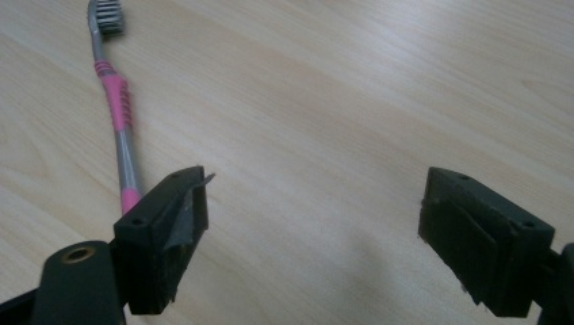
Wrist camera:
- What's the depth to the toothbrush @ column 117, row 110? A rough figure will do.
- 0.15 m or so.
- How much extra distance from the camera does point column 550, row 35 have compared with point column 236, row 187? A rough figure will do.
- Something like 0.07 m.
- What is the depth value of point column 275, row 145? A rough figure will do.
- Roughly 0.15 m from the viewpoint.
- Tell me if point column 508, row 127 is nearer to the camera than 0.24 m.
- yes
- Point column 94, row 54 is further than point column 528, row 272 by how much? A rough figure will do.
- Roughly 0.10 m.
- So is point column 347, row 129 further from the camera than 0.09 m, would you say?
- yes
